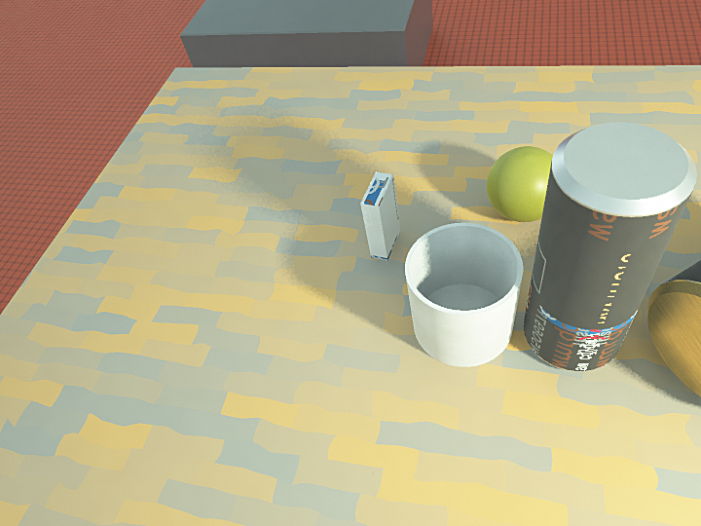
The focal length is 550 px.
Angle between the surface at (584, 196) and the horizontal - 45 deg
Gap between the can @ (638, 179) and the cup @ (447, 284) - 0.5 cm
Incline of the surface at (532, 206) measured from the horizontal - 82 deg
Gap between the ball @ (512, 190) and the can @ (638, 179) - 4.9 cm
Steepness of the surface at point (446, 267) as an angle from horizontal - 89 deg
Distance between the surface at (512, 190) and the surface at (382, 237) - 8.7 cm
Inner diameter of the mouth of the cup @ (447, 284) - 5.6 cm
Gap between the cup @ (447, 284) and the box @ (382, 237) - 3.8 cm
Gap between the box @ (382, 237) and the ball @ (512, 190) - 6.1 cm
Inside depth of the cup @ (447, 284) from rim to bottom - 5.4 cm
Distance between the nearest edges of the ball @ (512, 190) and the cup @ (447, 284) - 4.6 cm
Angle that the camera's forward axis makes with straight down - 39 deg
